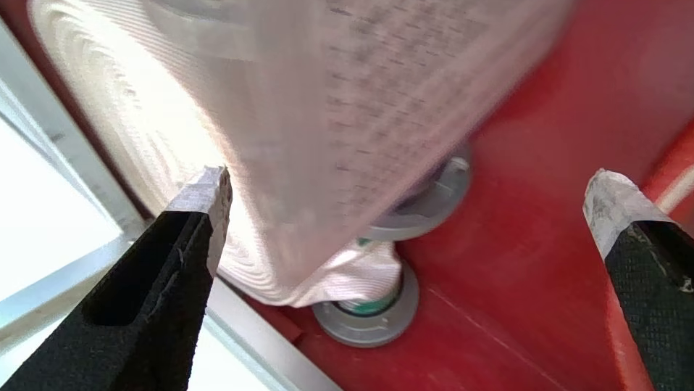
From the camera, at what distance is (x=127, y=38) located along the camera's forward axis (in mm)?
232

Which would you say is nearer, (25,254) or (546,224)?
(546,224)

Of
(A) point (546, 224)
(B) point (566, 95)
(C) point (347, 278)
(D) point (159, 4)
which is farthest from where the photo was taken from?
(C) point (347, 278)

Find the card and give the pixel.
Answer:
(372,71)

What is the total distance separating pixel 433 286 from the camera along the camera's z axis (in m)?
0.47

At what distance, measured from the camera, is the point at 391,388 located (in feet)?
1.41

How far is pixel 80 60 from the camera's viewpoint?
0.30 meters

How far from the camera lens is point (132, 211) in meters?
0.45

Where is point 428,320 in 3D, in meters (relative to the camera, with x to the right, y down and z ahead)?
(0.081, 0.124, 0.461)

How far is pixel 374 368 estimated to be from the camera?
17.35 inches

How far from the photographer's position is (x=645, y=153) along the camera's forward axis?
0.736 ft

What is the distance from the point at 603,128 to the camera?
0.750 ft

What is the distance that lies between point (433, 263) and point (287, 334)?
154 millimetres

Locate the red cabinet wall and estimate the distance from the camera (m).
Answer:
(561, 303), 0.352 m

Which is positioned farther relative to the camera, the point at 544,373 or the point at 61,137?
the point at 544,373

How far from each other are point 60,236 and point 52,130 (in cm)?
24.1

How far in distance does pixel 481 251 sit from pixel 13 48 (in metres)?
0.34

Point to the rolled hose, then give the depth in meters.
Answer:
(119, 87), 0.300 meters

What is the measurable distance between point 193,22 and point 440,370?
377 millimetres

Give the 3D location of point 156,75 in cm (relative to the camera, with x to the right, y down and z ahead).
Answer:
(-9.5, -6.0, 24.1)
